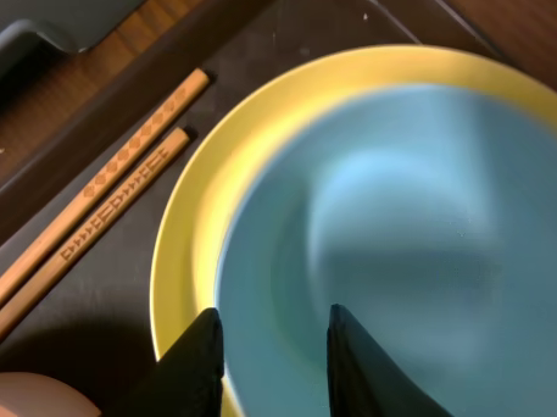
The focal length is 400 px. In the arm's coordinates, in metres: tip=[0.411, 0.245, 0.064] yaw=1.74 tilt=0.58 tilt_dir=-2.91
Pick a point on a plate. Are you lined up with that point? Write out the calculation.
Plate: pixel (279, 110)
Where the gripper would land: (274, 304)
Offset right in the picture ≈ 0.003 m
Offset up in the picture ≈ 0.076 m
Picture right, in the arm's axes = (cos(yaw), sin(yaw)) = (cos(1.74), sin(1.74)) = (-0.168, 0.986)
Picture up, in the arm's axes = (-sin(yaw), cos(yaw)) = (-0.986, -0.168)
Move = offset right · picture right + offset up · picture up = 0.003 · (-0.168, 0.986) + 0.076 · (-0.986, -0.168) = (-0.075, -0.010) m
New position = tip + move = (0.411, 0.245) + (-0.075, -0.010) = (0.336, 0.235) m
Distance to move = √((-0.075)² + (-0.010)²) = 0.076 m
Lined up (within 0.02 m)? 0.076 ≥ 0.02, so no
